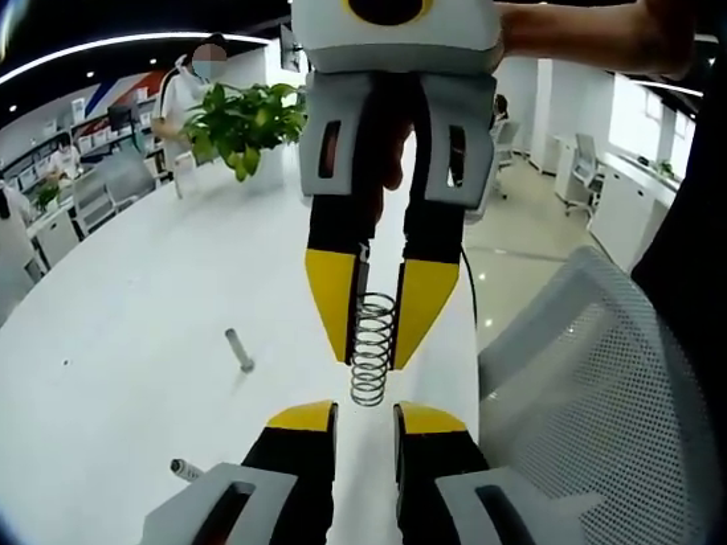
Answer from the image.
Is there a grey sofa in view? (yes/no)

no

Compute the norm of the vector from the surface at (x=211, y=445) to the surface at (x=201, y=336).

15.3 centimeters

Estimate depth: the surface at (x=502, y=336).

26.3 centimeters

